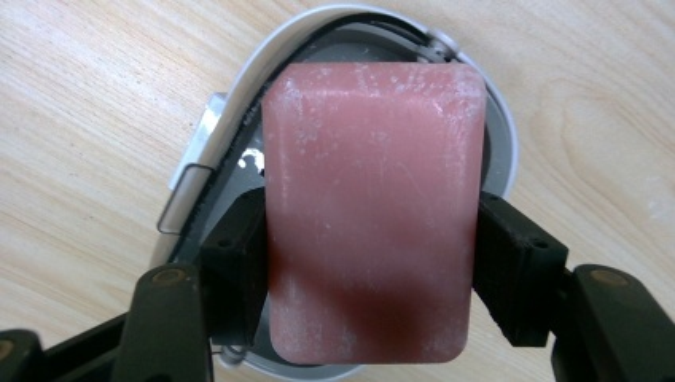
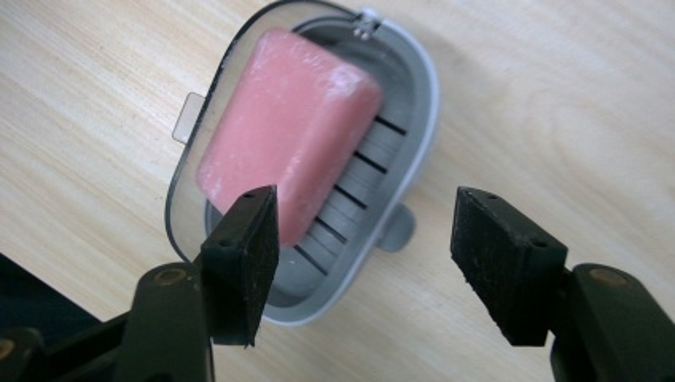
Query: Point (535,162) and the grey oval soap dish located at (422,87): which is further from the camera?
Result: Looks like point (535,162).
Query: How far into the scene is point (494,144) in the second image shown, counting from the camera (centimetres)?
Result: Close to 17.5 centimetres.
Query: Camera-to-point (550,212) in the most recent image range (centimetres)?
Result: Approximately 17.8 centimetres.
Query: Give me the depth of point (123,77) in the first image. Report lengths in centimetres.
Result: It's about 14.0 centimetres away.
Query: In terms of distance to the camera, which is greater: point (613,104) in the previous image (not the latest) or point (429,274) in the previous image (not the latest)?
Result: That's point (613,104) in the previous image (not the latest).
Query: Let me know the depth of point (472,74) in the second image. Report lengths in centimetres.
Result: It's roughly 17.0 centimetres from the lens.
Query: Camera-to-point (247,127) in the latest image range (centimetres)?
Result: That's 15.6 centimetres.
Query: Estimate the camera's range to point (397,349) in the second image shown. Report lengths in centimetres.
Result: Roughly 20.3 centimetres from the viewpoint.
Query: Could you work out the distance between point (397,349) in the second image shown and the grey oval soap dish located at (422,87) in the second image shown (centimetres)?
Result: ~14.9 centimetres
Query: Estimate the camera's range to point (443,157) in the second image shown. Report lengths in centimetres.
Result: 17.9 centimetres, roughly.
